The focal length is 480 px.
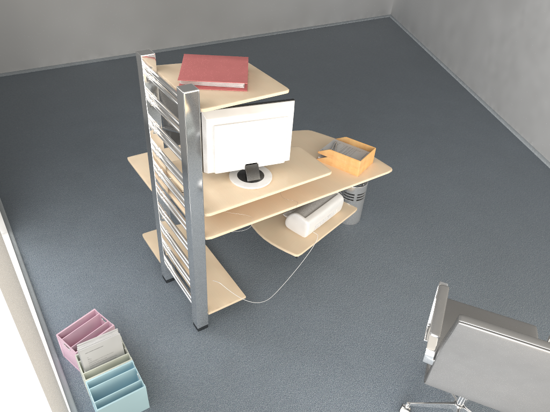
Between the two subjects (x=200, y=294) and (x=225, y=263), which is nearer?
(x=200, y=294)

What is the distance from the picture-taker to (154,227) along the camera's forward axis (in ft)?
12.0

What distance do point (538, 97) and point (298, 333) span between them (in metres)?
3.76

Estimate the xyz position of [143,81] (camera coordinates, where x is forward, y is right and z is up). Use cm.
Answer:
(236, -65, 62)

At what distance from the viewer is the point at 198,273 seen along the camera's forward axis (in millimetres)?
2629

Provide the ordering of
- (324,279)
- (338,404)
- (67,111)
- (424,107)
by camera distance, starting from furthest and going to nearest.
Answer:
(424,107) → (67,111) → (324,279) → (338,404)

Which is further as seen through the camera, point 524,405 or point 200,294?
point 200,294

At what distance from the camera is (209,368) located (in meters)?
2.72

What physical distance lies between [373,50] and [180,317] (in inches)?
221

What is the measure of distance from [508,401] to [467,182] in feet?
9.04

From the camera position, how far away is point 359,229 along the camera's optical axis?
12.4 feet

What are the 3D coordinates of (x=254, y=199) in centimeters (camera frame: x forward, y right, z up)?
(255, -11, 4)

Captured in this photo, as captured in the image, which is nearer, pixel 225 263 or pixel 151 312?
pixel 151 312

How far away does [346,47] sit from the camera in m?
7.25

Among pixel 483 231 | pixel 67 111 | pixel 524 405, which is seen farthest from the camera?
pixel 67 111

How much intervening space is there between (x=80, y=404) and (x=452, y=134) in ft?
14.4

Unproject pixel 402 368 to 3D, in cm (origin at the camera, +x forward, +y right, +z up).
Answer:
(280, 75, -95)

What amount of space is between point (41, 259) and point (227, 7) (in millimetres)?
4896

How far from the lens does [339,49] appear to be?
7171 millimetres

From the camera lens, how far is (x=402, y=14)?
27.1 feet

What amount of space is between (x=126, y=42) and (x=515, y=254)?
5298mm

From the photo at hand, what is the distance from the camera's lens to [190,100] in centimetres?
201

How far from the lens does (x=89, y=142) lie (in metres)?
4.60
